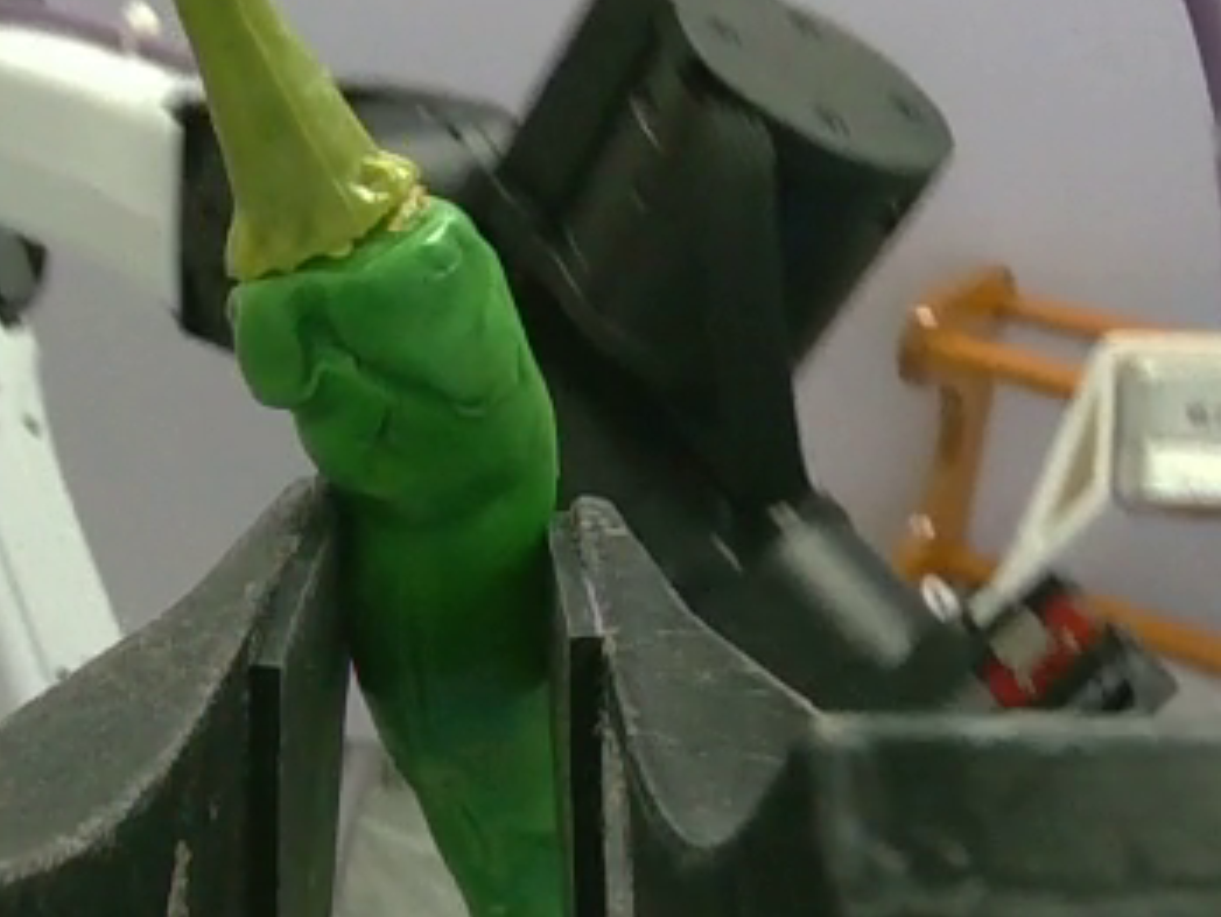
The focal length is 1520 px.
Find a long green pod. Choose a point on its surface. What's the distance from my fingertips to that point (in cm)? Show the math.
Where the fingertips would meet: pixel (455, 527), depth ~ 14.9 cm
Long green pod: pixel (379, 327), depth ~ 12.2 cm
Forward = object depth - fingertip depth = 12.2 - 14.9 = -2.7 cm
Right of the fingertips ~ -0.5 cm
Down from the fingertips ~ -1.9 cm
Distance = sqrt(forward**2 + right**2 + down**2) = sqrt((-2.7)**2 + (-0.5)**2 + (-1.9)**2) = 3.3 cm
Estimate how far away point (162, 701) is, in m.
0.091
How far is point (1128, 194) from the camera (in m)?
0.698
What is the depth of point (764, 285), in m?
0.269
